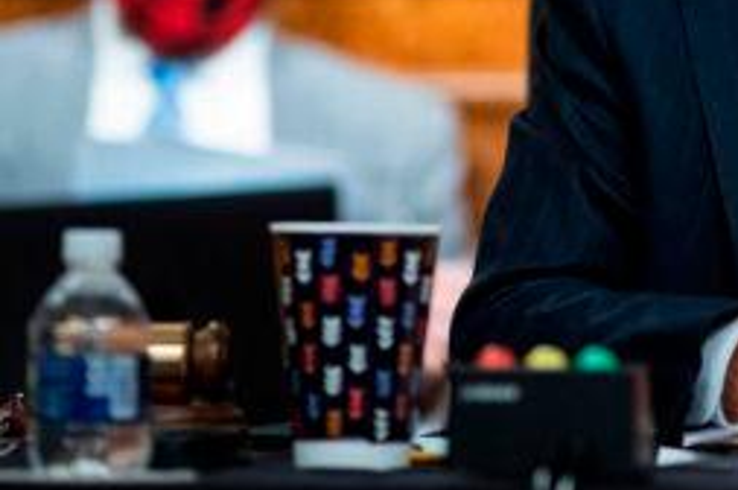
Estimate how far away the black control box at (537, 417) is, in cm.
544.5
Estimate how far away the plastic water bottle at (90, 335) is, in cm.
554.1
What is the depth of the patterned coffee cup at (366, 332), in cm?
559.7
